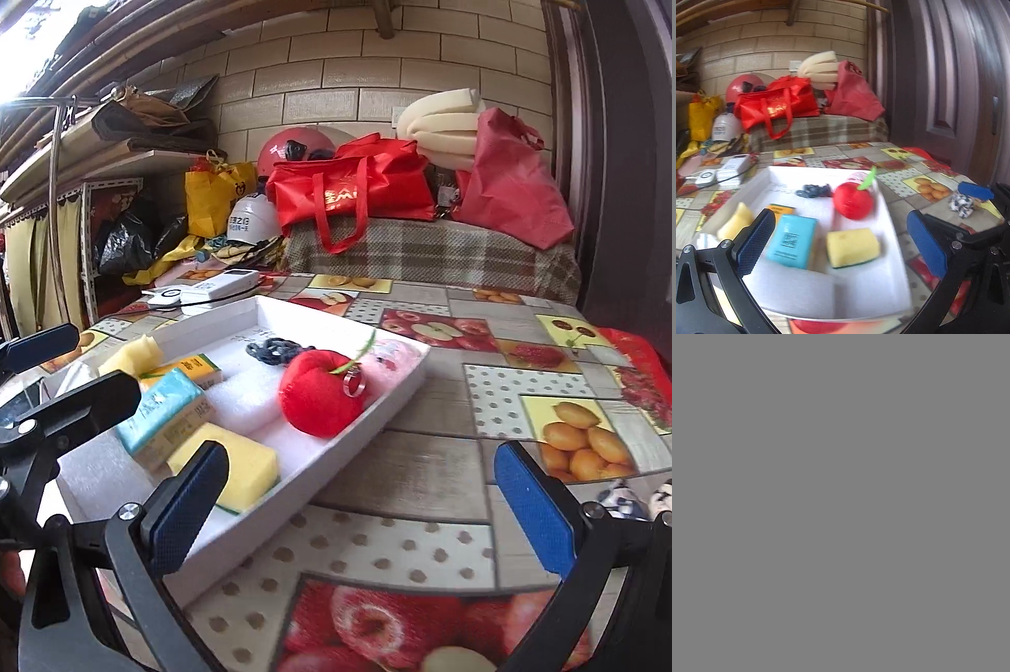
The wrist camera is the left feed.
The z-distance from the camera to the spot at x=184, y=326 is fourteen inches.
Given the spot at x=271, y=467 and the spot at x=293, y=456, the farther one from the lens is the spot at x=293, y=456.
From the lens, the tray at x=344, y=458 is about eight inches away.
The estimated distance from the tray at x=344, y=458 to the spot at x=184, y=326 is ten inches.
